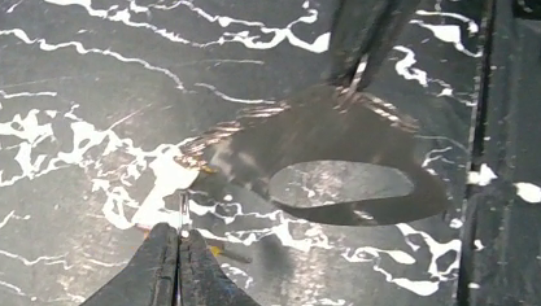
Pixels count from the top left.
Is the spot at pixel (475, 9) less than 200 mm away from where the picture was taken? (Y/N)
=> N
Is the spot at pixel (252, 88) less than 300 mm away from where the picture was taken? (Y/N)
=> N
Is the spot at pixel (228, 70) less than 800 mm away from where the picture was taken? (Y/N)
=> Y
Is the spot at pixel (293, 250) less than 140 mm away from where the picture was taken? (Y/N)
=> N
